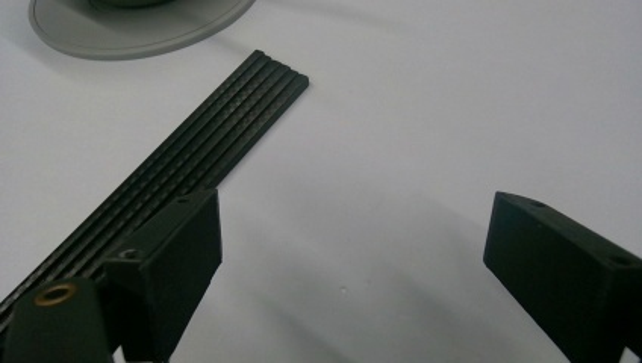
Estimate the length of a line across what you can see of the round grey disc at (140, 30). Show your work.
True span ≈ 11.9 cm
Edges: (35, 30), (218, 30)
Span in the image = 218 - 35 = 183 px
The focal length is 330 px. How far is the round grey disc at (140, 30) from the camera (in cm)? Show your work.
Depth = focal length × true span / span in the image = 330 × 11.9 / 183 = 21.5 cm
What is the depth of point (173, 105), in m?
0.175
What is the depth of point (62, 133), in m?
0.167
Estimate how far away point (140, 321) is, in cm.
6.1
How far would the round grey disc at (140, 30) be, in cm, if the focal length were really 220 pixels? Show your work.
Depth = focal length × true span / span in the image = 220 × 11.9 / 183 = 14.3 cm
